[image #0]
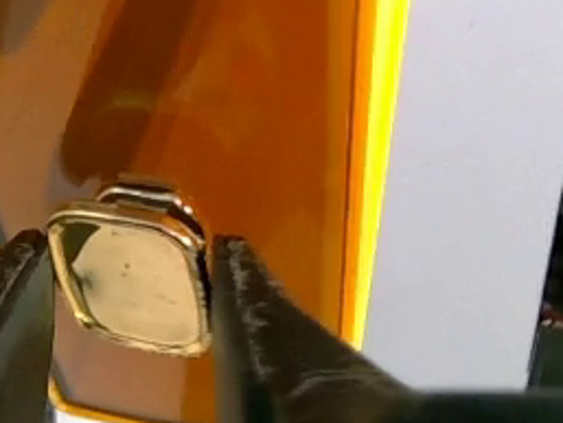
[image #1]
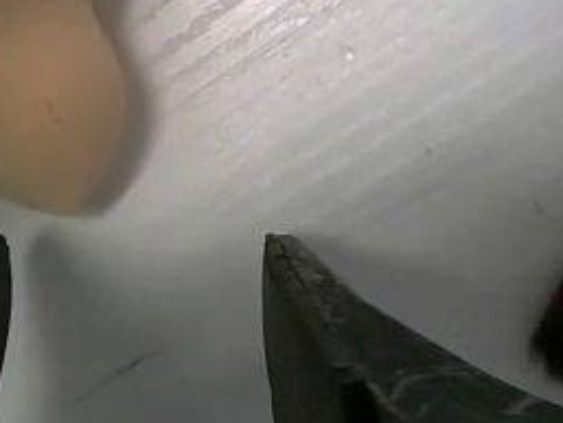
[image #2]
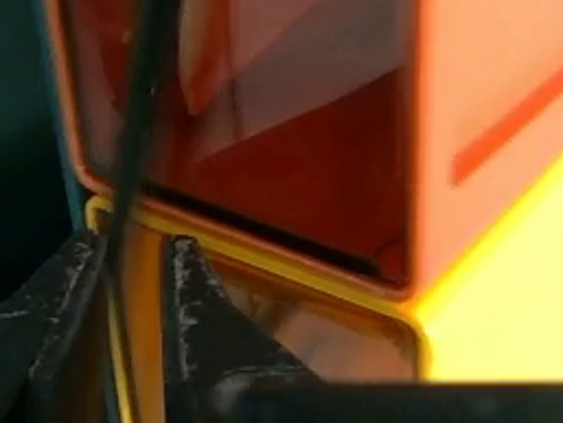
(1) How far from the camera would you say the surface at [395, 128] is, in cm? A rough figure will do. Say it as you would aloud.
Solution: Twelve centimetres
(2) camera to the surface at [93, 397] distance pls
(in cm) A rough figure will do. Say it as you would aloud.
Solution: Thirteen centimetres
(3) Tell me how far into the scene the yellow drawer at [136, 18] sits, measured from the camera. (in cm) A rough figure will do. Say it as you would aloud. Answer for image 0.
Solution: Eleven centimetres
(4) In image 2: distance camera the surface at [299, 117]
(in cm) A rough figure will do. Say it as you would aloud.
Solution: Thirteen centimetres
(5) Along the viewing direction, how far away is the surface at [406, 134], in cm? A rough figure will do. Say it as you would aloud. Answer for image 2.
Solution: Twelve centimetres
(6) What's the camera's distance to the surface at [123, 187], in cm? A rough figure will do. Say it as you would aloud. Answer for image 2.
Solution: Fifteen centimetres
